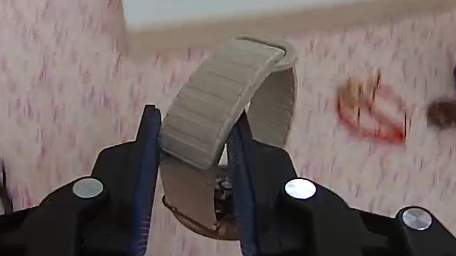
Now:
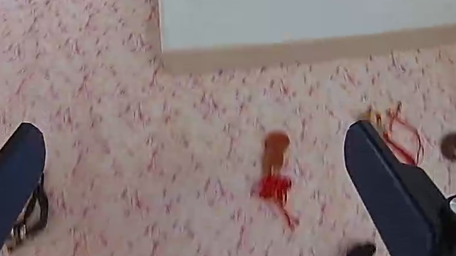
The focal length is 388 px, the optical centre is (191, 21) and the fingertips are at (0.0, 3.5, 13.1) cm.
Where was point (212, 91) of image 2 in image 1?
[181, 70]
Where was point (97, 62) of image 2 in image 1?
[56, 48]
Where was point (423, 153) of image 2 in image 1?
[410, 122]
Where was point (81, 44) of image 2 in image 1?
[38, 32]
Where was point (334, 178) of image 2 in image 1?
[321, 154]
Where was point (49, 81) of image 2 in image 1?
[7, 71]
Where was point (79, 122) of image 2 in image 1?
[41, 112]
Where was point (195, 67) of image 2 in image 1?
[161, 46]
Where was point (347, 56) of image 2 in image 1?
[320, 28]
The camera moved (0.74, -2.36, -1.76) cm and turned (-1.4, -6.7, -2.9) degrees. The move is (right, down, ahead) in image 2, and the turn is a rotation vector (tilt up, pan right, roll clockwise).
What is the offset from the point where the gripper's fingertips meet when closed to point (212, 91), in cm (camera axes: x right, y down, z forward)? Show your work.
Match in image 1: (181, 70)
Lens distortion: small
With the camera's turn undone = (181, 70) rotated by (1.4, 6.7, 2.9) degrees = (224, 61)
Parallax in y = 61 - 91 = -30 px
Pixels from centre = 61 - 21 = 40 px
Depth = (focal length * move down - pixels from centre * move ahead) / parallax = (388 * (-2.36) - 40 * (-1.76)) / (-30) = (-915.68 - (-70.4)) / (-30) = -845.28 / (-30) = 28.2 cm
Right of the camera = (x - centre x) * depth / focal length = (212 - 191) * 28.2 / 388 = 1.5 cm
Down from the camera = (y - centre y) * depth / focal length = (91 - 21) * 28.2 / 388 = 5.1 cm
From the fingertips = (right, down, depth) - fingertips = (1.5, 5.1, 28.2) - (0.0, 3.5, 13.1) = (1.5, 1.6, 15.1) cm
Between the fingers? no
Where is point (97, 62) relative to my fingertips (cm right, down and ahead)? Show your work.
Match in image 1: (56, 48)
Lens distortion: small
With the camera's turn undone = (56, 48) rotated by (1.4, 6.7, 2.9) degrees = (104, 32)
Parallax in y = 32 - 62 = -30 px
Pixels from centre = 32 - 21 = 11 px
Depth = (focal length * move down - pixels from centre * move ahead) / parallax = (388 * (-2.36) - 11 * (-1.76)) / (-30) = (-915.68 - (-19.36)) / (-30) = -896.32 / (-30) = 29.9 cm
Right of the camera ≈ -7.4 cm
Down from the camera ≈ 3.2 cm
From the fingertips = (right, down, depth) - fingertips = (-7.4, 3.2, 29.9) - (0.0, 3.5, 13.1) = (-7.4, -0.3, 16.8) cm
Between the fingers? no
